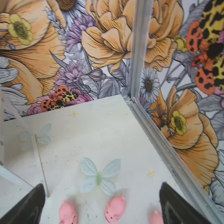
Prompt: Work out how much the end effector should move sideways and vertically to point at the pigs at <67, 212>. (Unit: centimetres)
Response: Approximately 6.4 cm to the left and 17.2 cm down.

Prompt: How far is the pigs at <67, 212> in front of your fingers, counting only the gripper's forward direction? (Unit: centimetres)
Response: Around 7.9 cm forward.

